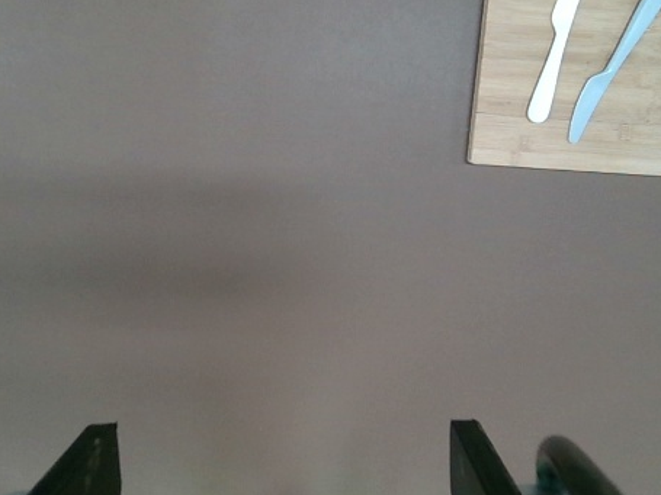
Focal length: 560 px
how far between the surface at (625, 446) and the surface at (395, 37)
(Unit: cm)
About 58.5cm
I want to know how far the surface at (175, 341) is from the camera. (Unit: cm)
About 67.1cm
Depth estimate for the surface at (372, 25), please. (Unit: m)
About 0.590m
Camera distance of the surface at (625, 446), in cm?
About 72.8cm
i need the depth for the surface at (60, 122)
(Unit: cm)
About 60.3cm
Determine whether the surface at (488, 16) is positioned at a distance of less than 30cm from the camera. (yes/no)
No
